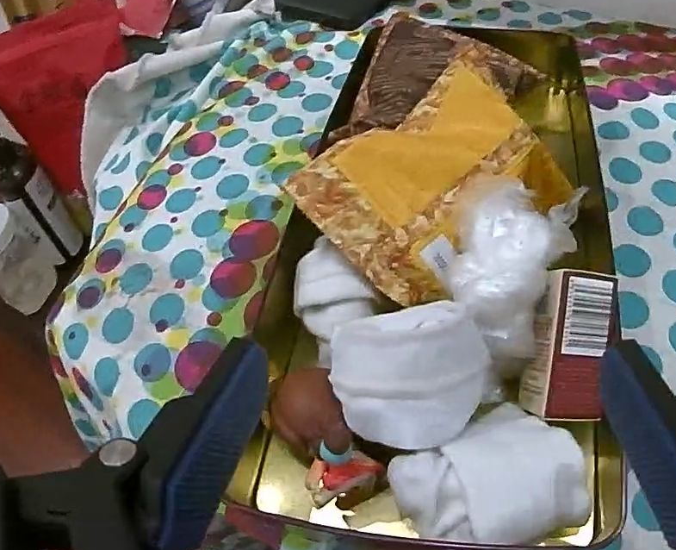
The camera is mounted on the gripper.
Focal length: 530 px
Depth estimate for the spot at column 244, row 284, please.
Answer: 316 millimeters
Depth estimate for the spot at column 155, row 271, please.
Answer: 334 millimeters
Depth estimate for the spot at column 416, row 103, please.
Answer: 288 millimeters
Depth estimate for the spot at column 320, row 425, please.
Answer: 210 millimeters
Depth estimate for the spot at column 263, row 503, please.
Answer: 234 millimeters
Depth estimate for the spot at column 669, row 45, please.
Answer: 388 millimeters
